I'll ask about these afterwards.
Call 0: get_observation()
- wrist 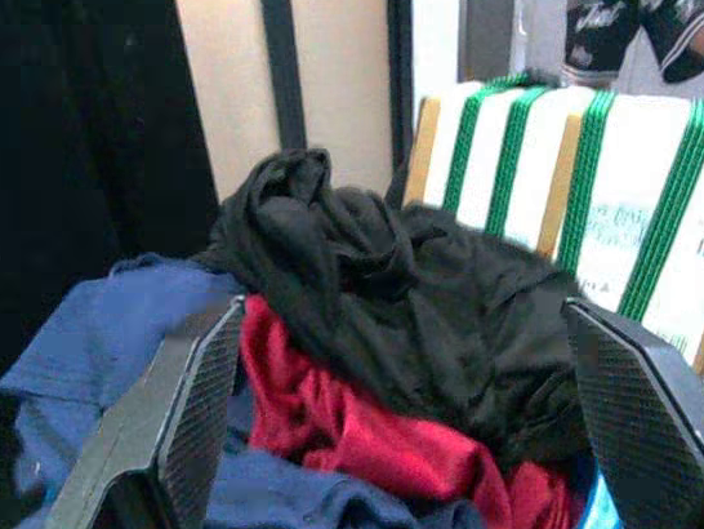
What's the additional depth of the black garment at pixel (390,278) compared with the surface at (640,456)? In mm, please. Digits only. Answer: 236
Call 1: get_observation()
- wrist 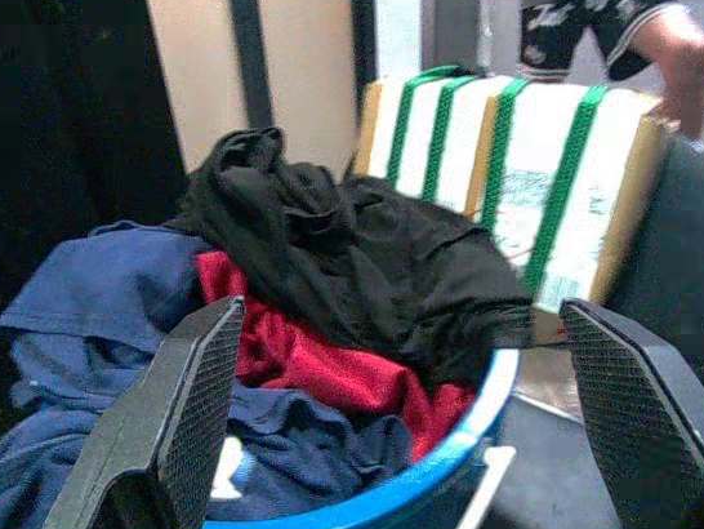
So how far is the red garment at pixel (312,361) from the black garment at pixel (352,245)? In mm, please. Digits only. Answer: 94
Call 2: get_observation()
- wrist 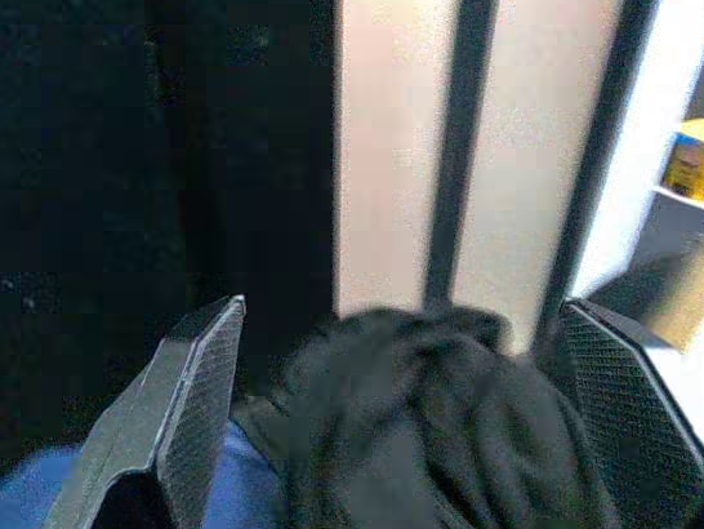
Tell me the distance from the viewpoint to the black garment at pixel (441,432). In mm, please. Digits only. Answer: 175
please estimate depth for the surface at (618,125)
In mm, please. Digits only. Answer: 867
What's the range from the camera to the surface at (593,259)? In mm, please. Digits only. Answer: 986
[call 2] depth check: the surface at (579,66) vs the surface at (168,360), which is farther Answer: surface at (579,66)
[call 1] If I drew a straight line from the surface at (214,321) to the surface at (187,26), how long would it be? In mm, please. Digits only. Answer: 867
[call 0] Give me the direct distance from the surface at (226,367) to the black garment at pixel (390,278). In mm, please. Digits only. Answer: 225
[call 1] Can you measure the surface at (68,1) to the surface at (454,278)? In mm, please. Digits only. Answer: 431
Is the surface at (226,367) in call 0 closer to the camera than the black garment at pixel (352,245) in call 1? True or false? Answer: true
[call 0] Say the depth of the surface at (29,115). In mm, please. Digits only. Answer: 411
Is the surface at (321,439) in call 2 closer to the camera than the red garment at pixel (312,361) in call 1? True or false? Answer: true
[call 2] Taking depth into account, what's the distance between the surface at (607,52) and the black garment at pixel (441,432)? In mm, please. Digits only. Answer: 846
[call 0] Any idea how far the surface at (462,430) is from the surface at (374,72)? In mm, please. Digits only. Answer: 873
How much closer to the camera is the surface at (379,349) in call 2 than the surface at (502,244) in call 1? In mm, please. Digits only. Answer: 210
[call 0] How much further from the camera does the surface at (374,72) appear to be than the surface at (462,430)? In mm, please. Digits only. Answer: 733
